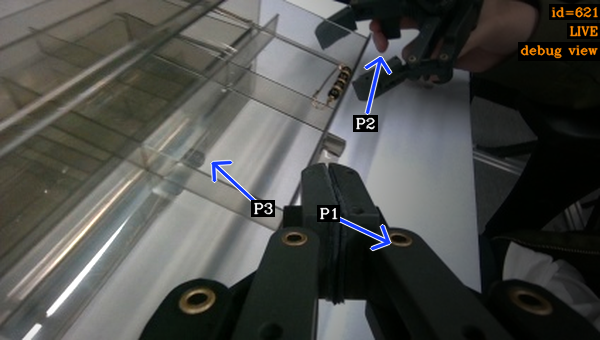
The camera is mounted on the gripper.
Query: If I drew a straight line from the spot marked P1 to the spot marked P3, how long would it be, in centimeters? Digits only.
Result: 18.4
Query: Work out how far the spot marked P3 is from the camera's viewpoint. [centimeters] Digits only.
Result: 23.2
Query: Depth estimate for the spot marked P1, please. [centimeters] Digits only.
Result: 7.0
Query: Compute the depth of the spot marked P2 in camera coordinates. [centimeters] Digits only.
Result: 37.1
